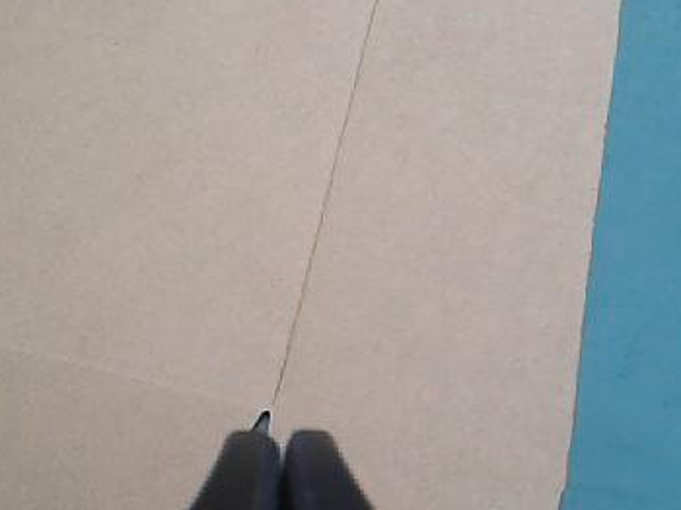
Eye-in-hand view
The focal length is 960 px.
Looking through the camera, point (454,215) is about 36.0 centimetres away.
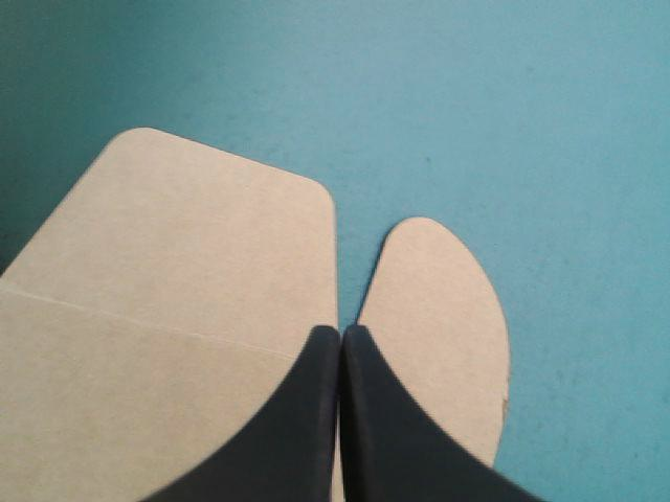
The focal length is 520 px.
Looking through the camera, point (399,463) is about 6.8 centimetres away.
